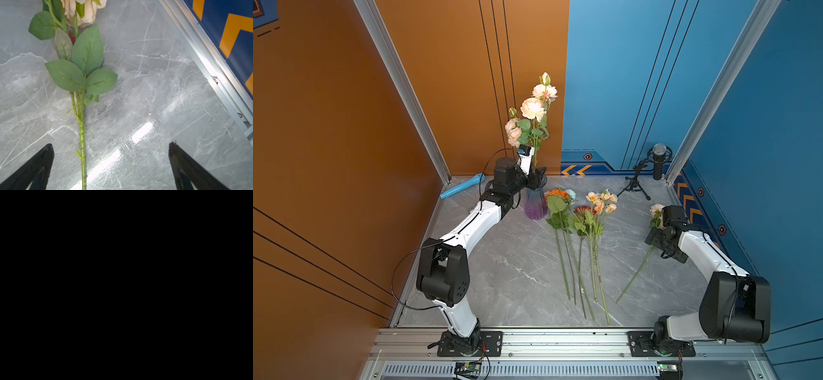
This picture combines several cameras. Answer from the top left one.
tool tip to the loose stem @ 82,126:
6.9 cm
